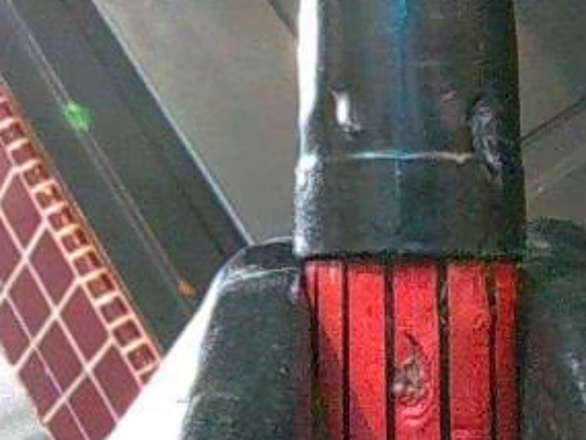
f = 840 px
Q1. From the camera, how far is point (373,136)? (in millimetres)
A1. Roughly 79 millimetres

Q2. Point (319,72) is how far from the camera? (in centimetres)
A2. Roughly 8 centimetres

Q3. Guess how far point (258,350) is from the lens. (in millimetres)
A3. Roughly 71 millimetres

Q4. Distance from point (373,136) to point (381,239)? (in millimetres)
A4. Roughly 10 millimetres

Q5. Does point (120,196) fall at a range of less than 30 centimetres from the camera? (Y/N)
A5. N

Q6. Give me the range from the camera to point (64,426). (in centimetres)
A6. Roughly 67 centimetres

